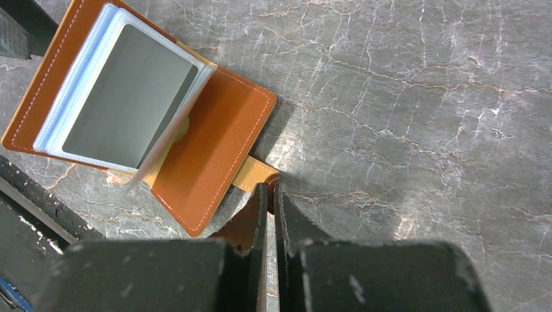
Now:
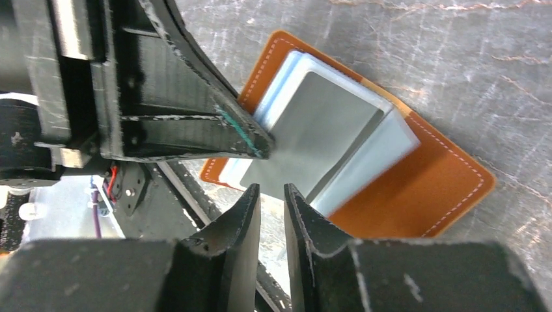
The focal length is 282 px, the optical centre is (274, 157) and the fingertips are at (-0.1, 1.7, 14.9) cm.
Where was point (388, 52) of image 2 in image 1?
[193, 22]
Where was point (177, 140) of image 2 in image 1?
out of view
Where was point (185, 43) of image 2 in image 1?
out of view
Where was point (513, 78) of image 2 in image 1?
[271, 27]
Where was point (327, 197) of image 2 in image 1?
[156, 147]
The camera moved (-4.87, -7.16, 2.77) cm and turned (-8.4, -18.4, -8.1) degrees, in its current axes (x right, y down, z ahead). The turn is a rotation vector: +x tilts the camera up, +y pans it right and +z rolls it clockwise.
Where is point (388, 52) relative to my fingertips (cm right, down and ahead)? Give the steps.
Match in image 1: (193, 22)
Lens distortion: small
With the camera's turn undone = (193, 22) rotated by (8.4, 18.4, 8.1) degrees = (306, -33)
Parallax in y = -33 - 52 = -85 px
Pixels from centre = -33 - 157 = -190 px
Depth = (focal length * move down - pixels from centre * move ahead) / parallax = (282 * (-7.16) - (-190) * 2.77) / (-85) = (-2019.12 - (-526.3)) / (-85) = -1492.82 / (-85) = 17.6 cm
Right of the camera = (x - centre x) * depth / focal length = (388 - 274) * 17.6 / 282 = 7.1 cm
Down from the camera = (y - centre y) * depth / focal length = (52 - 157) * 17.6 / 282 = -6.6 cm
Offset = (right, down, depth) - fingertips = (7.1, -6.6, 17.6) - (-0.1, 1.7, 14.9) = (7.2, -8.3, 2.7) cm
Is that point where the fingertips would close? no
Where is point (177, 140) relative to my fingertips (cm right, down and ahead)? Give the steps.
Match in image 1: out of view, so can't triangulate
Depth by eye: about 15.4 cm
Right of the camera = (x - centre x) * depth / focal length = (177 - 274) * 15.4 / 282 = -5.3 cm
Down from the camera = (y - centre y) * depth / focal length = (140 - 157) * 15.4 / 282 = -0.9 cm
Offset = (right, down, depth) - fingertips = (-5.3, -0.9, 15.4) - (-0.1, 1.7, 14.9) = (-5.2, -2.6, 0.5) cm
Is that point where the fingertips would close? no
